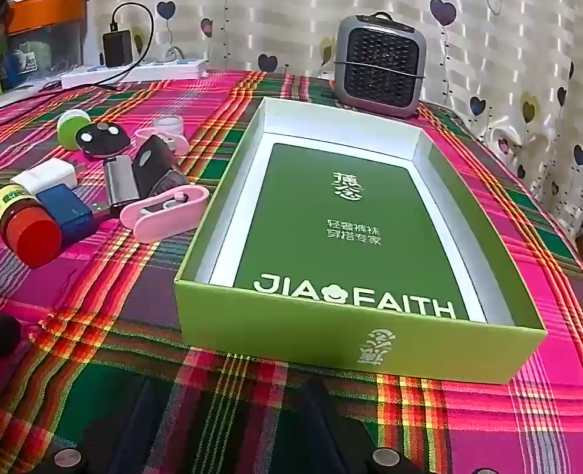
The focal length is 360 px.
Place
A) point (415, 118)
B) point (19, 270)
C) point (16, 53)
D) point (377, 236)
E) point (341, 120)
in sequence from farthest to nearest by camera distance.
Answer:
point (16, 53), point (415, 118), point (341, 120), point (377, 236), point (19, 270)

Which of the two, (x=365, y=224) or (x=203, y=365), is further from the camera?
(x=365, y=224)

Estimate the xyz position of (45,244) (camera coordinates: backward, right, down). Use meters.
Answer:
(-0.155, -0.124, -0.001)

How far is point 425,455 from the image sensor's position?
0.11 meters

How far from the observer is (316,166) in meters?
0.28

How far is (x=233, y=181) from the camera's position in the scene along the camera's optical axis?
20.1 centimetres

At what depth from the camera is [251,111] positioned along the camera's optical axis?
0.40 meters

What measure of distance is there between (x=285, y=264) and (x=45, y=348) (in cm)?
11.8

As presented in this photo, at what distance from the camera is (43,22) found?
1.866ft

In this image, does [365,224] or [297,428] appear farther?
[365,224]

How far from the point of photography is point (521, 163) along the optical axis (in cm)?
78.8

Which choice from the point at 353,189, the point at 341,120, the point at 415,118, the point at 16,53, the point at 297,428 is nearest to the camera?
the point at 297,428

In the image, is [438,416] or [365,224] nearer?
[438,416]

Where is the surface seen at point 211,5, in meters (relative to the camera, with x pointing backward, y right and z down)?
(-0.685, -0.146, -0.530)

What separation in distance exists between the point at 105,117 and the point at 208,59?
0.51 m

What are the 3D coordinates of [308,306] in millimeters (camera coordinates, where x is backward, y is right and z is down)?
(-116, 6, 22)

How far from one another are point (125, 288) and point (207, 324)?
2.22 inches

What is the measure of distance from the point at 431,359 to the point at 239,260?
10.1 cm

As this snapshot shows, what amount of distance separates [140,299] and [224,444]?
0.255 feet

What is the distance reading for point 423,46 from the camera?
0.41 m

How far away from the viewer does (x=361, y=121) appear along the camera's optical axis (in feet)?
1.03

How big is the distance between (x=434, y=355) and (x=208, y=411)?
86mm

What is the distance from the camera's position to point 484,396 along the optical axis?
0.433ft
